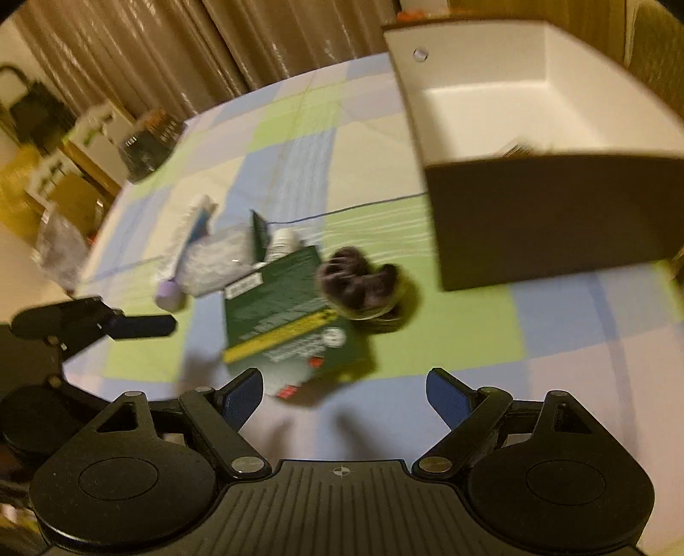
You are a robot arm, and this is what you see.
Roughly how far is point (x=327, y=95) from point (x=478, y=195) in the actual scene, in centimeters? 44.0 cm
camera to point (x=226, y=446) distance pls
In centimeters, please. 6.3 cm
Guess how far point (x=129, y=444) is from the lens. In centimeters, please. 5.5 cm
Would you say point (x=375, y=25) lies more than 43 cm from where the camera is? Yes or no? Yes
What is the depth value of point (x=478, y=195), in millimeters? 148 mm
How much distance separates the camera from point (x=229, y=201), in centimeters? 38.7 cm
